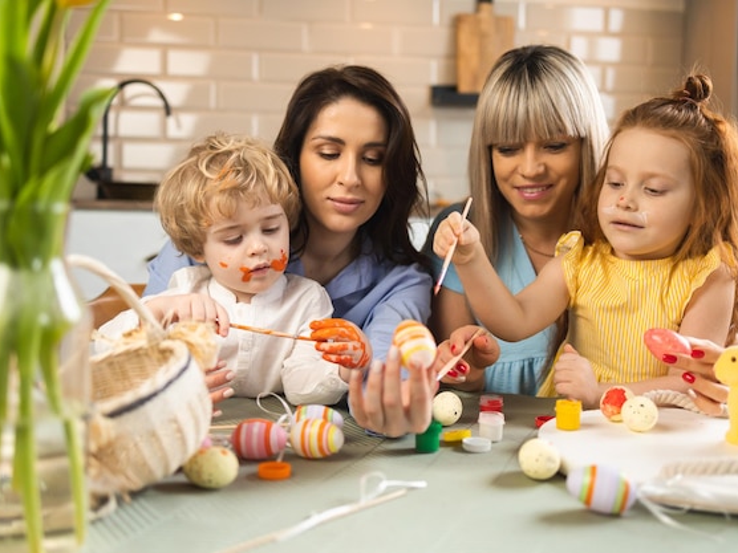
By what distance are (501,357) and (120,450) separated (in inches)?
44.8

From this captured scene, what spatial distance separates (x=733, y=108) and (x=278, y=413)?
2.25m

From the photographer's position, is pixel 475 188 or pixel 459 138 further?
pixel 459 138

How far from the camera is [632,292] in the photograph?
157 centimetres

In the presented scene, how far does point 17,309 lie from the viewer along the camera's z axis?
2.39 ft

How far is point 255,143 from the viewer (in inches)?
64.2

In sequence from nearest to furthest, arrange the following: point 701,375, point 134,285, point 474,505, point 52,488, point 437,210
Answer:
point 52,488
point 474,505
point 701,375
point 134,285
point 437,210

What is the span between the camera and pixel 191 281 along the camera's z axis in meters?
1.64

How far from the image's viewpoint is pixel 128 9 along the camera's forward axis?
3359 mm

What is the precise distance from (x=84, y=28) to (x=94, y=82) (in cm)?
280

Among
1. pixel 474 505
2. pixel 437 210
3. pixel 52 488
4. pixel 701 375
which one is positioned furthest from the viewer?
pixel 437 210

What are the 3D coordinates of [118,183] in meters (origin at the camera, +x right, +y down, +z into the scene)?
(-0.87, -0.32, 3.19)

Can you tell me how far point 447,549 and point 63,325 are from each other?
0.39 meters

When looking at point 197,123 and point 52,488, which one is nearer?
point 52,488

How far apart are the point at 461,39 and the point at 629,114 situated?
1977 mm

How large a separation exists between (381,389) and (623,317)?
63cm

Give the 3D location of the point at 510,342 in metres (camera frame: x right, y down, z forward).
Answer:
(0.28, 0.13, 1.84)

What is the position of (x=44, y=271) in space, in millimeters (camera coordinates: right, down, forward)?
(-261, -4, 738)

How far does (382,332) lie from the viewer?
162 centimetres

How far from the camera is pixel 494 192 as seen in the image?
190 cm

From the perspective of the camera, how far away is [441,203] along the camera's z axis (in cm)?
331

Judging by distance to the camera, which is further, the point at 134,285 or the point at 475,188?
the point at 134,285

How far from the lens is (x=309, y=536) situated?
853 millimetres
